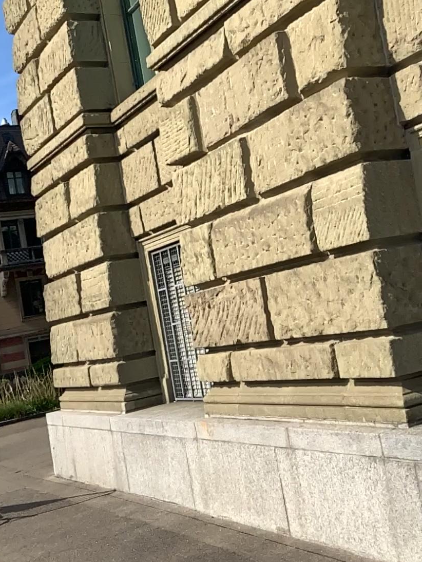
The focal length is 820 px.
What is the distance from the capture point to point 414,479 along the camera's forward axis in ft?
14.3

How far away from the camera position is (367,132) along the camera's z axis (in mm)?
4759

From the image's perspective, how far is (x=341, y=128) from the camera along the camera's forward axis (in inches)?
191

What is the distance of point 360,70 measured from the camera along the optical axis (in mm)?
4786

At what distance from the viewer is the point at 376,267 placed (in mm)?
4727

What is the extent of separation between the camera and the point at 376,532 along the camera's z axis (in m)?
4.59

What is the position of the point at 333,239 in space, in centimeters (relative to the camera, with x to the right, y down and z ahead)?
(72, -24, 483)

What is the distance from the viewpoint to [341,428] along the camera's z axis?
492 cm

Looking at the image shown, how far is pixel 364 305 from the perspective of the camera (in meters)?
4.74

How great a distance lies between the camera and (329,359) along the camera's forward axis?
4957mm
